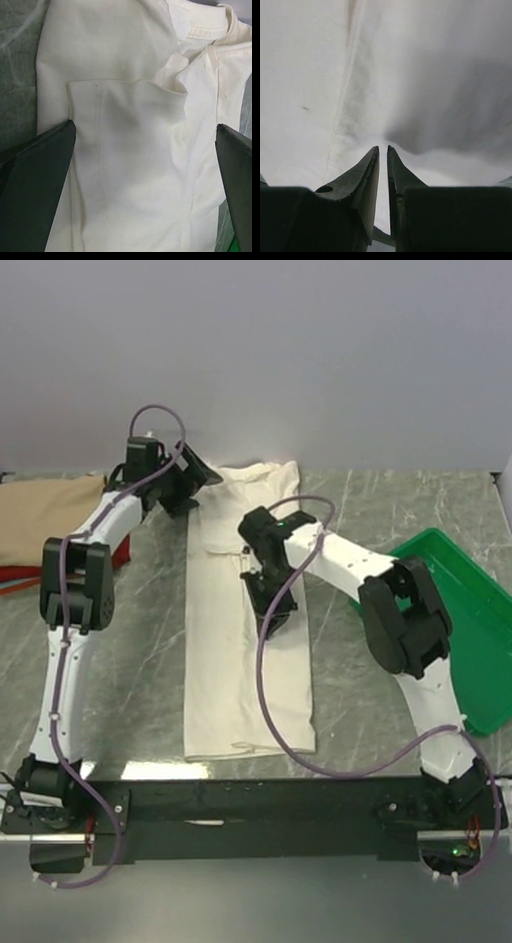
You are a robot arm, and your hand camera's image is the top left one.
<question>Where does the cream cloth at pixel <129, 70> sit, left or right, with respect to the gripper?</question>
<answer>left</answer>
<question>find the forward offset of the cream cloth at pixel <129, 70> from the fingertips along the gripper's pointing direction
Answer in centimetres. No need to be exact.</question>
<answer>5</answer>
